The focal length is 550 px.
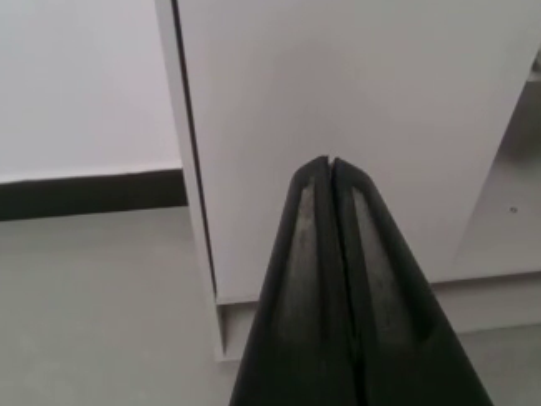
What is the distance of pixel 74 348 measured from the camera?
2.065 feet

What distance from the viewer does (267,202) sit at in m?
0.414

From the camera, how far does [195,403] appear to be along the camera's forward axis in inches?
23.31

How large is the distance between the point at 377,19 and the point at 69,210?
546 millimetres

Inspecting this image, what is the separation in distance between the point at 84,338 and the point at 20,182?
0.717 feet

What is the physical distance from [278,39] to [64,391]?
1.558ft

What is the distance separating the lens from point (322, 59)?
329 millimetres

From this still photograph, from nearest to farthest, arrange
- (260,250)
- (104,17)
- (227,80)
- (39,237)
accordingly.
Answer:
(227,80) < (260,250) < (104,17) < (39,237)

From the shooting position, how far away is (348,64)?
335 millimetres

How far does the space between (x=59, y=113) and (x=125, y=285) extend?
0.727 feet

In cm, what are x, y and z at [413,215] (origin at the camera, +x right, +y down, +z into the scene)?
(12.1, 1.0, 45.2)

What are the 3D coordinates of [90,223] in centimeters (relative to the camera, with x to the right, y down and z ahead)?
(-24.1, 2.7, 73.1)

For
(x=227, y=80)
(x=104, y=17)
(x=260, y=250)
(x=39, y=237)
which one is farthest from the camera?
(x=39, y=237)

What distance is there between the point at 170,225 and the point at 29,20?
302 millimetres

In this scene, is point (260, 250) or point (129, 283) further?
point (129, 283)

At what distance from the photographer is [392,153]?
39.6 cm

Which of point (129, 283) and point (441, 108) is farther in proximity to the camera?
point (129, 283)

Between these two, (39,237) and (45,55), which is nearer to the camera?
(45,55)

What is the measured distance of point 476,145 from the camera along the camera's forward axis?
40.1 centimetres

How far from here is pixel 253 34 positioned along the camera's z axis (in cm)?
31.0

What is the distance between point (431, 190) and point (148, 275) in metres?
0.394

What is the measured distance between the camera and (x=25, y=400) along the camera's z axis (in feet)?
1.944

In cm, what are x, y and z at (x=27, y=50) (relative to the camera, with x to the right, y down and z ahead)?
(-25.8, -16.3, 57.8)
